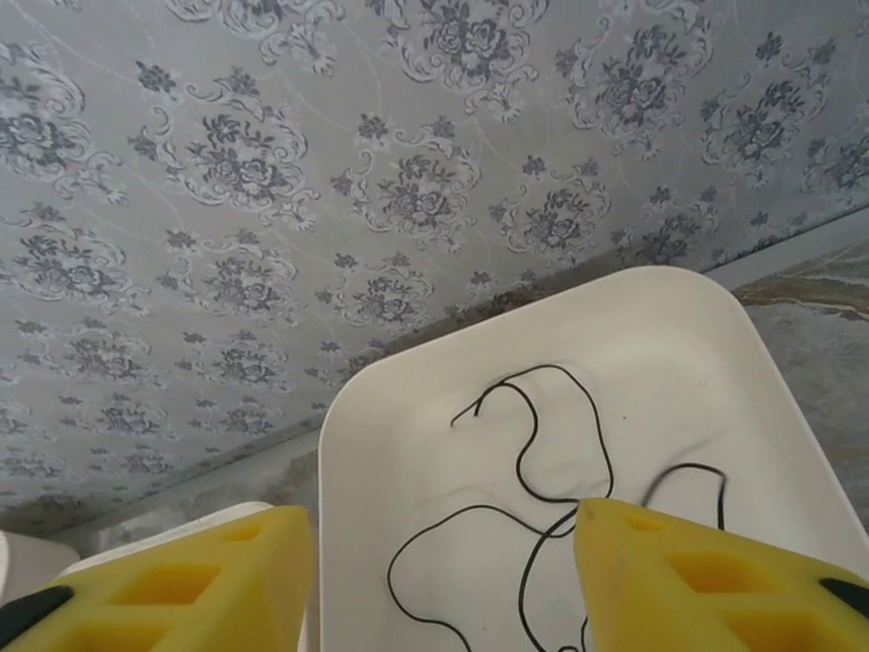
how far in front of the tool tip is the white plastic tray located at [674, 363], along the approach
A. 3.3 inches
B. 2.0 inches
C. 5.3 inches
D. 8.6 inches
D
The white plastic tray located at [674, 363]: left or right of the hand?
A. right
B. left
A
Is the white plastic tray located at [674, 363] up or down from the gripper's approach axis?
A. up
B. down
B
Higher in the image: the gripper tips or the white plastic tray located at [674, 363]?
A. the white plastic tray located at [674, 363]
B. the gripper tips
A
